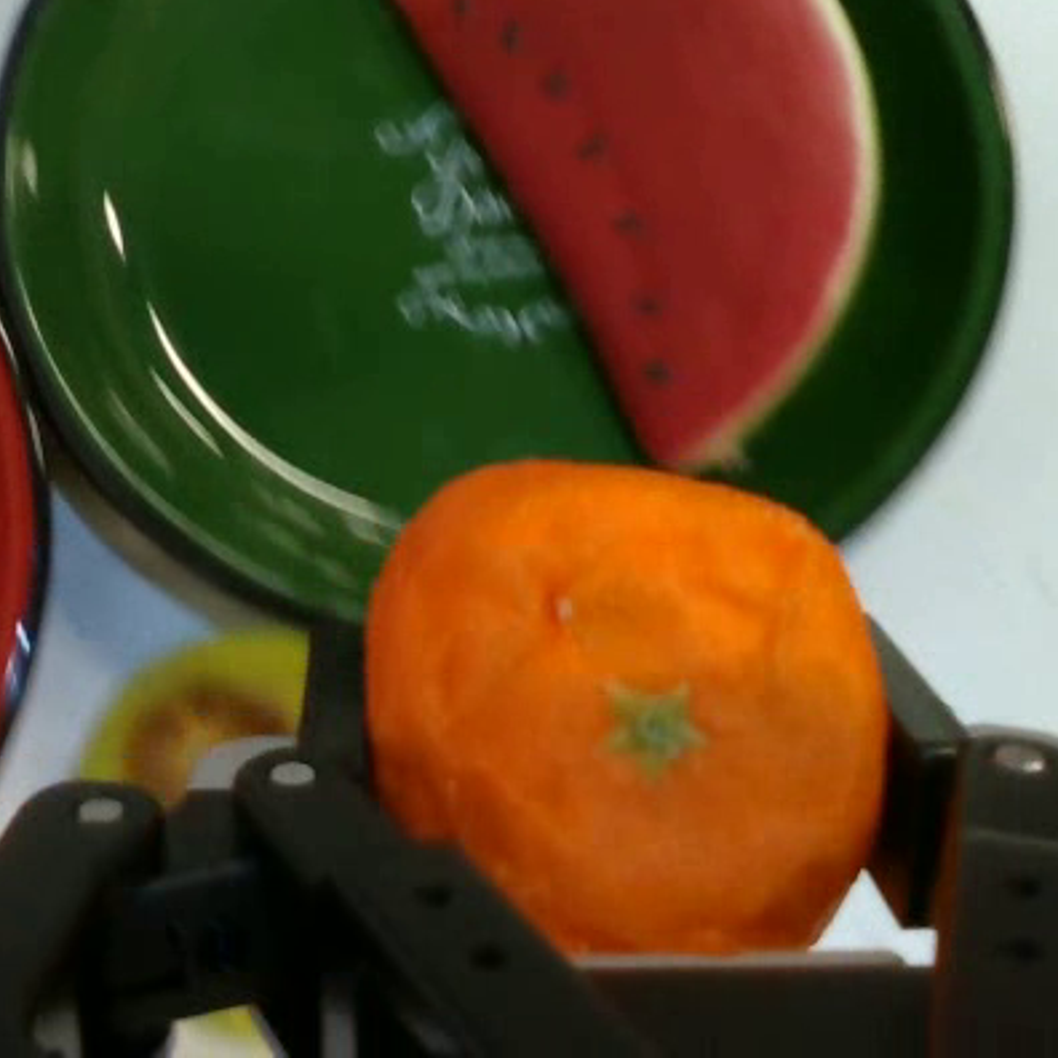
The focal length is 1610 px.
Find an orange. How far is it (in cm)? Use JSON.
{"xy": [623, 682], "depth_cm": 14.6}
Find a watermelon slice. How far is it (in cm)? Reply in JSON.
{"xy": [647, 54], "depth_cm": 35.3}
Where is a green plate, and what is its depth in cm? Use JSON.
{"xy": [225, 142], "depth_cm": 38.6}
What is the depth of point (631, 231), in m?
0.358
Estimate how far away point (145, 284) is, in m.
0.375
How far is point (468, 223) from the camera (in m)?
0.381
